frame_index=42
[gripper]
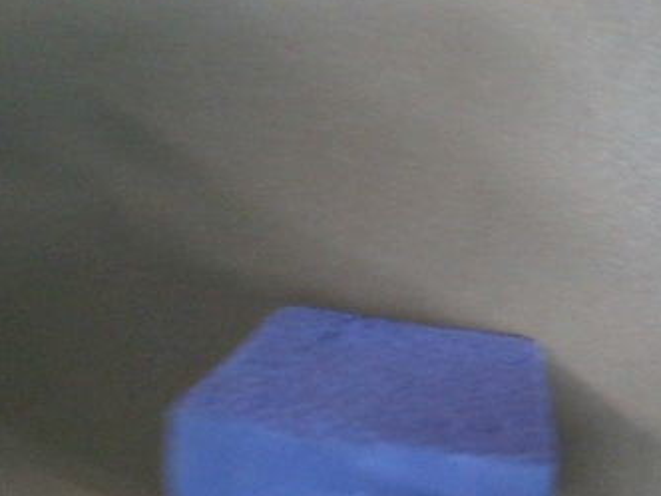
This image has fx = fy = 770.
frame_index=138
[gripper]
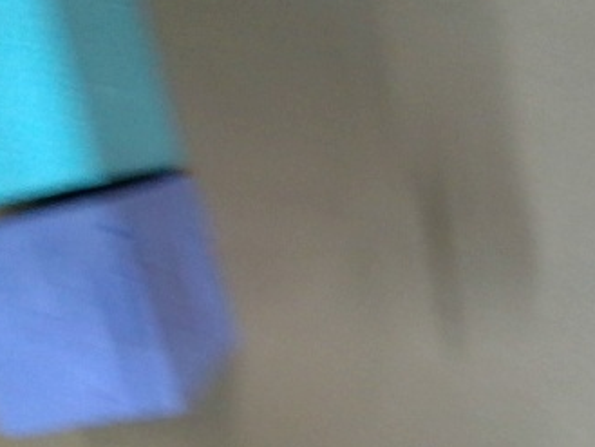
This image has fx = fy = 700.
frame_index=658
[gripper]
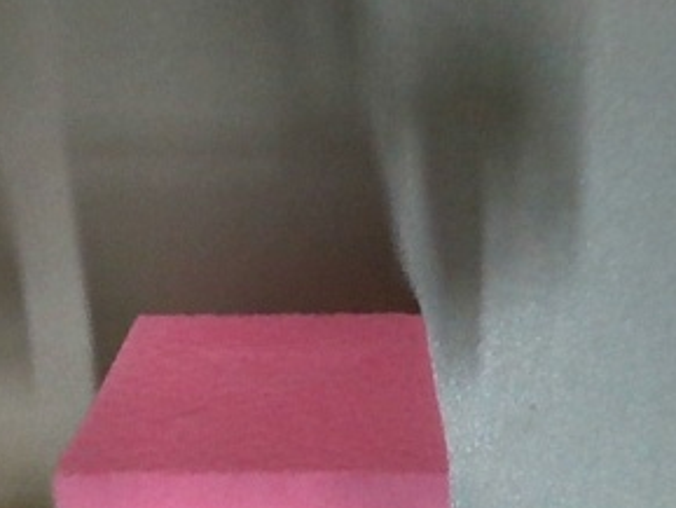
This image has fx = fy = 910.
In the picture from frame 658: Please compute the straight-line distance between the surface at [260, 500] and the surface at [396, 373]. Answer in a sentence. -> Measured point to point, the surface at [260, 500] and the surface at [396, 373] are 0.039 meters apart.
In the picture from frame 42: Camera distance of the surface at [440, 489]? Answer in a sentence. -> The surface at [440, 489] appears at a camera distance of 0.110 meters.
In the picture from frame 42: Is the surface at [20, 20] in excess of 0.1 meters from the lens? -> yes
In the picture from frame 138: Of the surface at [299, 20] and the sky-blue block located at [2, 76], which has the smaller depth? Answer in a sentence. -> Out of the surface at [299, 20] and the sky-blue block located at [2, 76], closest to the camera is the sky-blue block located at [2, 76].
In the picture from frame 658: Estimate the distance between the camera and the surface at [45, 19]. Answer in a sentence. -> Along the camera's viewing axis, the surface at [45, 19] is 0.170 meters out.
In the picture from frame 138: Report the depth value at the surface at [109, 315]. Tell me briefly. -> The surface at [109, 315] sits 0.199 meters from the camera.
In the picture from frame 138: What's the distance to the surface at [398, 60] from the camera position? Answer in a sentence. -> In camera coordinates, the surface at [398, 60] has a depth of 0.221 meters.
